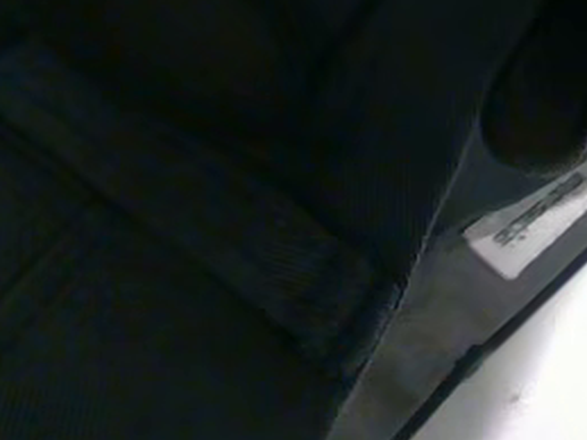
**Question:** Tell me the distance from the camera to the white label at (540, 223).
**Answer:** 0.24 m

